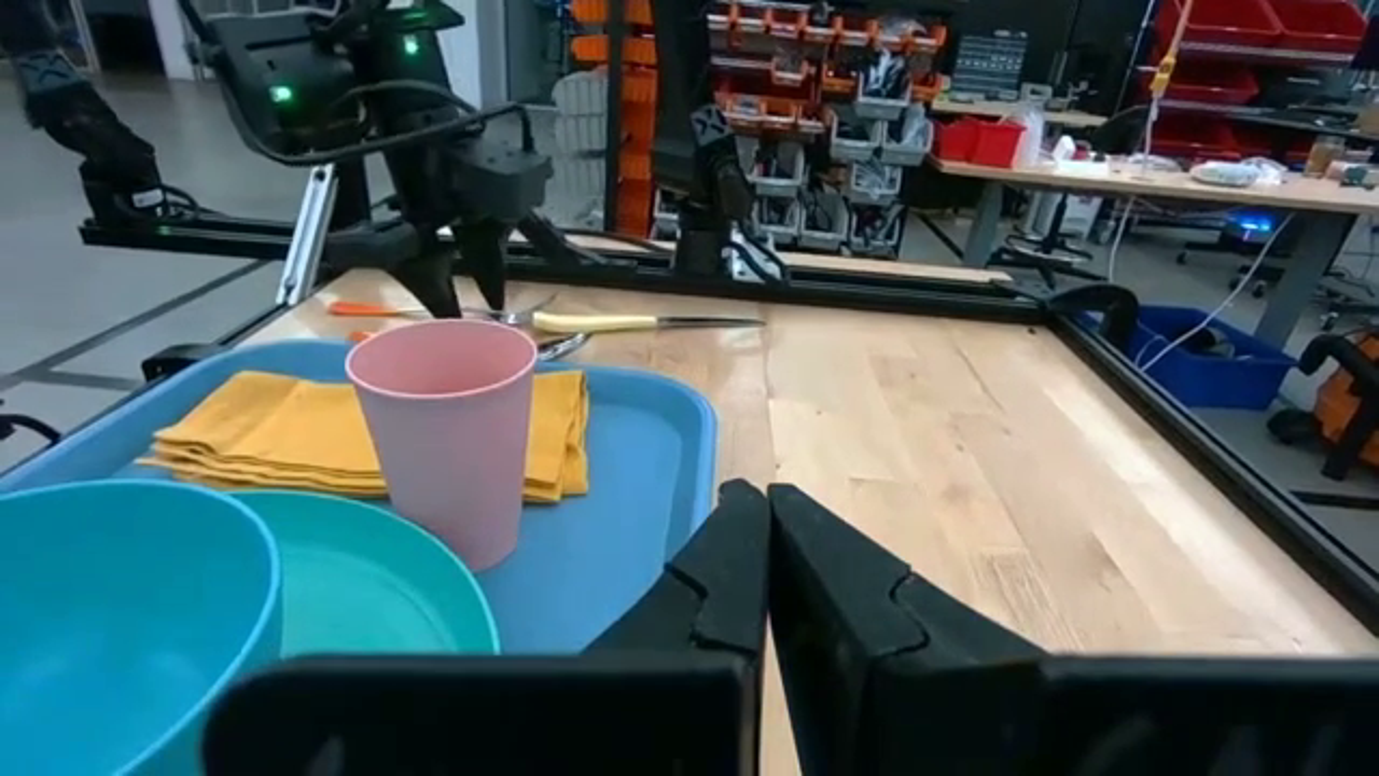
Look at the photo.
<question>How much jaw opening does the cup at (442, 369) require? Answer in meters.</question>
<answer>0.068</answer>
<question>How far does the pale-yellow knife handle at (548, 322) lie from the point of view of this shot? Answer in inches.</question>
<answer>24.5</answer>
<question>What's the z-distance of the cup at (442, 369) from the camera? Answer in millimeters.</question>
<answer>360</answer>
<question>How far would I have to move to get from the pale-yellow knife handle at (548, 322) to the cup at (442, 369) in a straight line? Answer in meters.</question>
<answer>0.266</answer>
